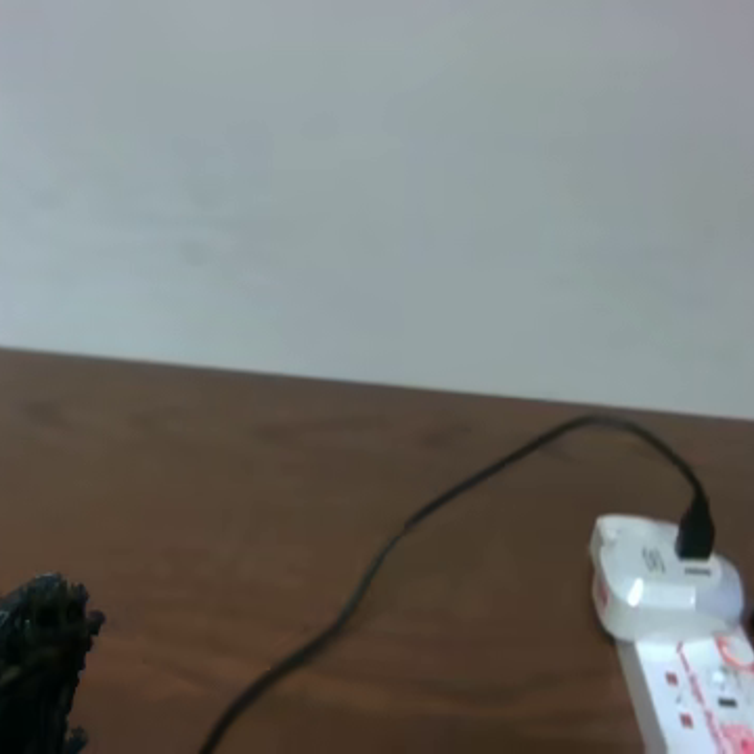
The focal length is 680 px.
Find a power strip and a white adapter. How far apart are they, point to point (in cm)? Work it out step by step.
Power strip: at (700, 683), depth ≈ 32.0 cm
White adapter: at (667, 597), depth ≈ 32.9 cm
Gap across the image ≈ 4.0 cm
Depth gap = 32.9 - 32.0 = 0.9 cm
Total distance = √(gap across the image² + depth gap²) = √(4.0² + 0.9²) = 4.1 cm
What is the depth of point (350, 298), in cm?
61.0
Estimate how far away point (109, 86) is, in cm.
55.3
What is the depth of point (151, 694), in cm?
32.3
